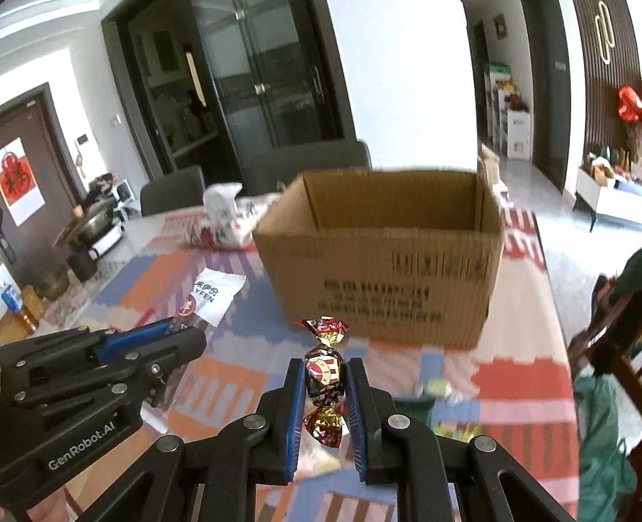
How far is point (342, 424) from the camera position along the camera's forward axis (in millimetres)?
105

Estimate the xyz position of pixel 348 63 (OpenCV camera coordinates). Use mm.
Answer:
(120, -929, 1115)

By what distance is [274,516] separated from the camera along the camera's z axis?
17.7 centimetres

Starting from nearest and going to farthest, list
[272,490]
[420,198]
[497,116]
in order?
[272,490], [420,198], [497,116]

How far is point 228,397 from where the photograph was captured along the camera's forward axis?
11.59 inches

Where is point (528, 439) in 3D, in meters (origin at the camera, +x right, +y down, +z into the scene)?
(0.195, 0.160, 0.177)

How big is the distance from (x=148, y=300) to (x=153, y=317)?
0.235 ft

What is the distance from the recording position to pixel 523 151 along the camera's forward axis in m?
2.64

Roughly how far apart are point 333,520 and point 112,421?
211 millimetres

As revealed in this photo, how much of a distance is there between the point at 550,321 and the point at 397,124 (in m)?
1.22

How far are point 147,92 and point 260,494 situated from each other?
2.41 metres

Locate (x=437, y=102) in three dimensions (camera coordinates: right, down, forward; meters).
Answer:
(0.529, -0.747, 1.116)

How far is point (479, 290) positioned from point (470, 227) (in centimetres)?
14.4

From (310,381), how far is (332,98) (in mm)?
1517

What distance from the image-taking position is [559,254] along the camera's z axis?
134.8 cm

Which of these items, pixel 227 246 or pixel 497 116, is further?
pixel 497 116

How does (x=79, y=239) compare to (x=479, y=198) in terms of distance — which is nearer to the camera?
(x=479, y=198)

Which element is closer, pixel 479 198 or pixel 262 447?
pixel 262 447

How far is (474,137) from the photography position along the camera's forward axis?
1.16m

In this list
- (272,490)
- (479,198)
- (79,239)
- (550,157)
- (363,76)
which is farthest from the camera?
(550,157)

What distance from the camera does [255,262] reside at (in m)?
0.52

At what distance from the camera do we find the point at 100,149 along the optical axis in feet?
5.88

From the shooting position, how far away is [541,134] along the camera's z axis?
2.28m
